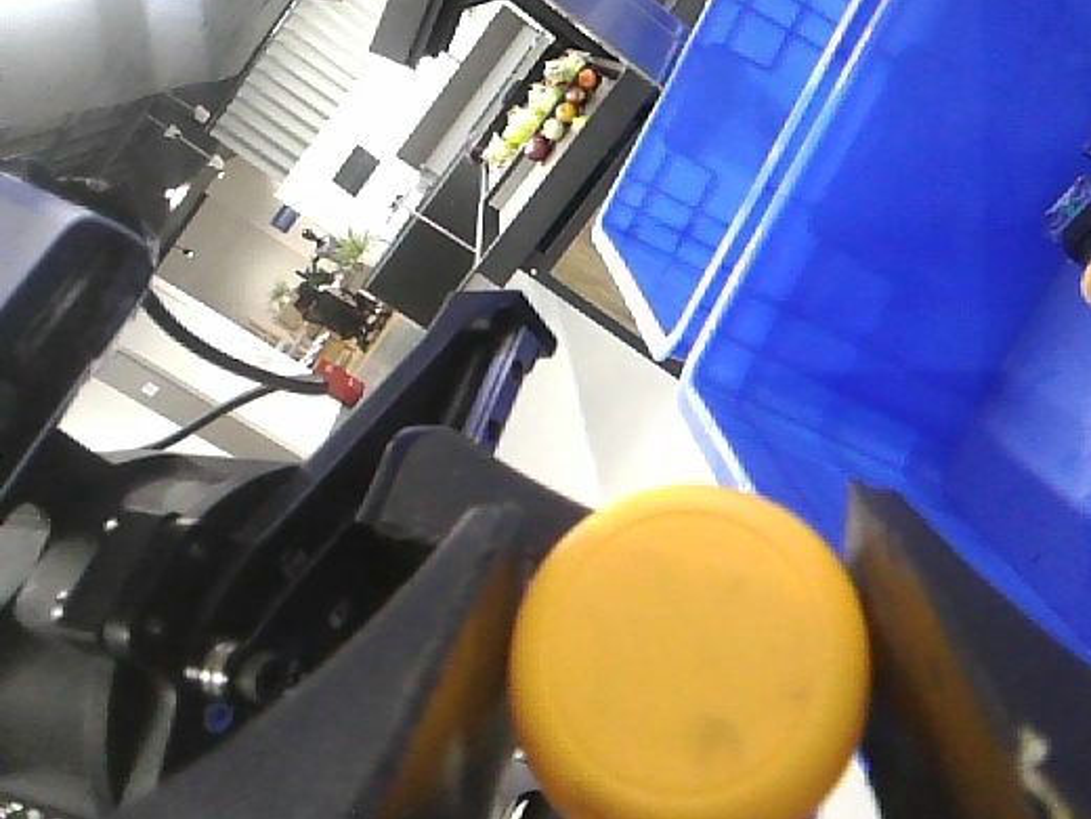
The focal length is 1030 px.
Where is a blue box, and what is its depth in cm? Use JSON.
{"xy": [771, 38], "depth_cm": 94.0}
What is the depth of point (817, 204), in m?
0.528
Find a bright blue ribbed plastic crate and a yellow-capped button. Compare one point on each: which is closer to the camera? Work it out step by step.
Bright blue ribbed plastic crate: pixel (903, 339), depth ≈ 55.5 cm
Yellow-capped button: pixel (693, 673), depth ≈ 10.0 cm
Compare the depths: 10.0 < 55.5
Closer to the camera: yellow-capped button
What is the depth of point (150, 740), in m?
0.162
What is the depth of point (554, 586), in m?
0.105
